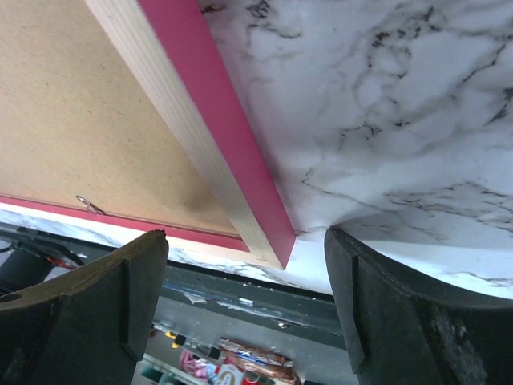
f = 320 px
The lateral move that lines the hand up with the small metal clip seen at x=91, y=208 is 11cm left.
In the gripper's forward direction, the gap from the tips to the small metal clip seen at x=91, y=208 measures 5cm.
